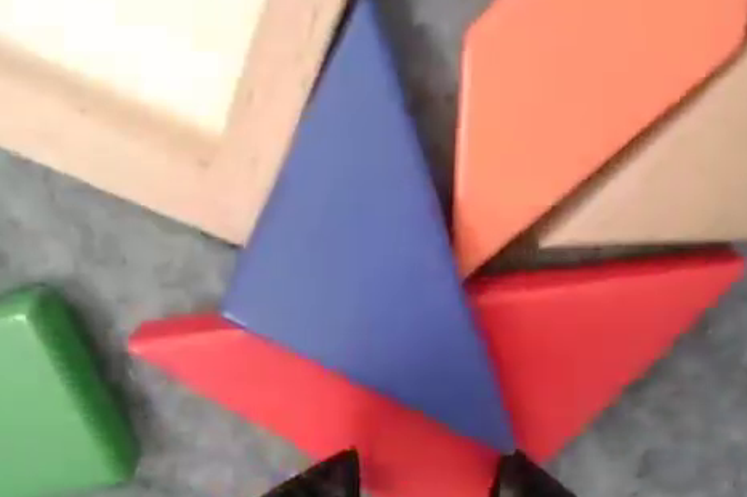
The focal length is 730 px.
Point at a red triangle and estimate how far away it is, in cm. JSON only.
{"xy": [574, 334], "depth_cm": 11.6}
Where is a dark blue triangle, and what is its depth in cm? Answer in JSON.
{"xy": [345, 278], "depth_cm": 10.9}
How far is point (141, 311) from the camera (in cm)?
12.4
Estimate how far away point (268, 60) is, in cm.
9.8
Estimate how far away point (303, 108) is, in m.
0.100
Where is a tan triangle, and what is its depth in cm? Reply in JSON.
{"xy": [712, 175], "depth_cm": 10.3}
